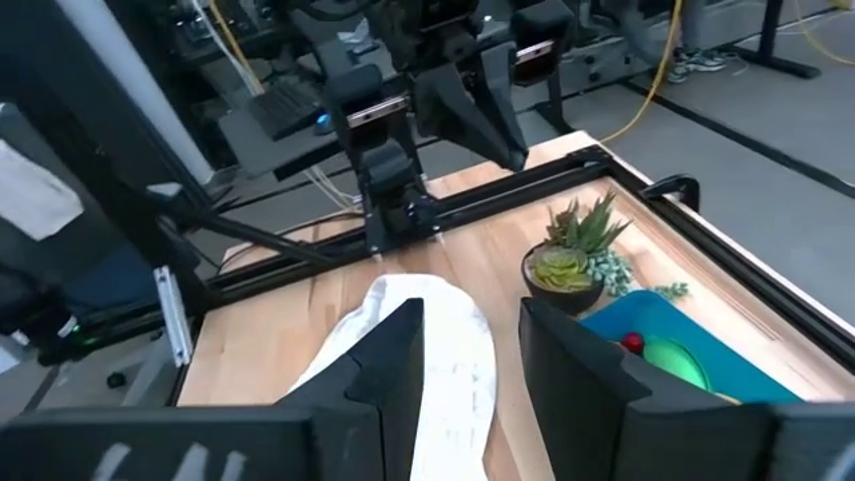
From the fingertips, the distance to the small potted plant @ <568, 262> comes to forty-one centimetres.
